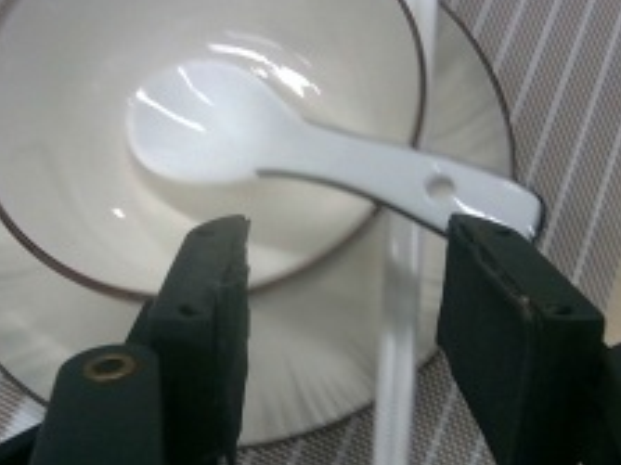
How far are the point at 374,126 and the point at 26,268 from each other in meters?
0.120

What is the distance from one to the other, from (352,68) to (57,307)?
11.9 centimetres

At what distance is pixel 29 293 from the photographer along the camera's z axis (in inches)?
7.46

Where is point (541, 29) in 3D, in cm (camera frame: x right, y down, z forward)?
(9.2, -8.1, 24.2)

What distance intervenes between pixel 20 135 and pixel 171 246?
2.15 inches

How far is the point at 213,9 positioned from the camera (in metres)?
0.186

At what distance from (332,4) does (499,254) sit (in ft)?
0.375

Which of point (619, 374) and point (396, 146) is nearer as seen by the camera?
point (619, 374)

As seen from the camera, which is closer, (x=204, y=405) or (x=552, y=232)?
(x=204, y=405)

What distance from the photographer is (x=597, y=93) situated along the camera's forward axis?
233mm

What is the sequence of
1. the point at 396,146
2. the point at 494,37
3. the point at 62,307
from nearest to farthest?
the point at 396,146
the point at 62,307
the point at 494,37

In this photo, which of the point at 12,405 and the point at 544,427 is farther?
the point at 12,405

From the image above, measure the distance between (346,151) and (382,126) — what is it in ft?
0.098

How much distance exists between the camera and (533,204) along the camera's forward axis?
118 mm

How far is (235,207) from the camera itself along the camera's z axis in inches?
7.63

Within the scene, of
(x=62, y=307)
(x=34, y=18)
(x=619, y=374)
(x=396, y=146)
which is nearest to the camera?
(x=619, y=374)

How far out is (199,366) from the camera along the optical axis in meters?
0.072

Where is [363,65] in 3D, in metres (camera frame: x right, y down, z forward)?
(0.016, -0.049, 0.178)

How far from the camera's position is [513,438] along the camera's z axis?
0.077 m

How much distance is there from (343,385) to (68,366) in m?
0.118

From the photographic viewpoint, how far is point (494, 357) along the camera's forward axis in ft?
0.270

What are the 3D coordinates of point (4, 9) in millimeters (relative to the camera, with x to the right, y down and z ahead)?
(-81, -59, 155)

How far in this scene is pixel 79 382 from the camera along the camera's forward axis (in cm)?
6.5
